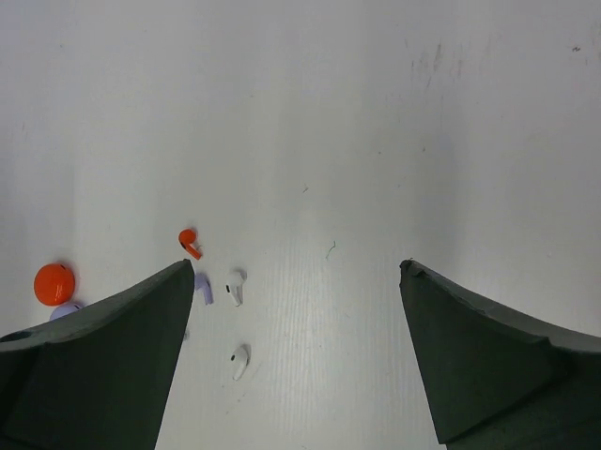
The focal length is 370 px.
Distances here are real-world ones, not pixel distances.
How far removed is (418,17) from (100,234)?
1.274 ft

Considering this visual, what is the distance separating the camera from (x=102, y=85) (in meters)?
0.420

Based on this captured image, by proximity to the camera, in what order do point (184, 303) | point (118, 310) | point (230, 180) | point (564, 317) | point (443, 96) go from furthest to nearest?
point (230, 180) > point (443, 96) > point (564, 317) > point (184, 303) > point (118, 310)

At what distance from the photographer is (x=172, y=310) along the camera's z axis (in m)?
0.124

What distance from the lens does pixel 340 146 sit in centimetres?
31.9

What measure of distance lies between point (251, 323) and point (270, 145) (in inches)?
6.62

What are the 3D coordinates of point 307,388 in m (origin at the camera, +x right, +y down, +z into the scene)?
(0.006, 0.144, 0.323)

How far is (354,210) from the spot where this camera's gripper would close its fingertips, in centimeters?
17.3

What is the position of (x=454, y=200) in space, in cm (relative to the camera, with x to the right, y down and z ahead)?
(12.0, -2.0, 28.5)

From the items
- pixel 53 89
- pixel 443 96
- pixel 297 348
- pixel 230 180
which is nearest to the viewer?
pixel 443 96

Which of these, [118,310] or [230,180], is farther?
[230,180]

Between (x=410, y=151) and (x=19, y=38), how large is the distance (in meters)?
0.520

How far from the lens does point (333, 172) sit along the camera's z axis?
12.61 inches

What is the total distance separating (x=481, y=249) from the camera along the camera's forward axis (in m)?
0.277

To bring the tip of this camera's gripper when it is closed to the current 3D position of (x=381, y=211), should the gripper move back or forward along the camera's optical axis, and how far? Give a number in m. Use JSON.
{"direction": "forward", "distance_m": 0.155}

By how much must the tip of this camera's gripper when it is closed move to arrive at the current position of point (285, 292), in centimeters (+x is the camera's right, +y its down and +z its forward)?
(-1.2, 4.4, 18.3)

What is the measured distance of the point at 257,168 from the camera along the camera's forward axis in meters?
0.347

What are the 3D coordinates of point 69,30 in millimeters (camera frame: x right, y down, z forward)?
(-281, -239, 441)

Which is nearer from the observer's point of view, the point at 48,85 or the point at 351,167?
the point at 351,167

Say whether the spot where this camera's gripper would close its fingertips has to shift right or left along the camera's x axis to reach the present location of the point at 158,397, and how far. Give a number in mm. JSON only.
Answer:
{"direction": "left", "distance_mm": 42}

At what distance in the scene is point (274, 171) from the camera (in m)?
0.340

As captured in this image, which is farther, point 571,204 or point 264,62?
point 264,62

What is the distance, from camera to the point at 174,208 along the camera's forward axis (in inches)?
14.91

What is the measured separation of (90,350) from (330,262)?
252mm

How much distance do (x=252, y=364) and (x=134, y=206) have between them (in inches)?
8.26

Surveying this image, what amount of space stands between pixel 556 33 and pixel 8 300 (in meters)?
0.639

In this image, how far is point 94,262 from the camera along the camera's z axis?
1.363ft
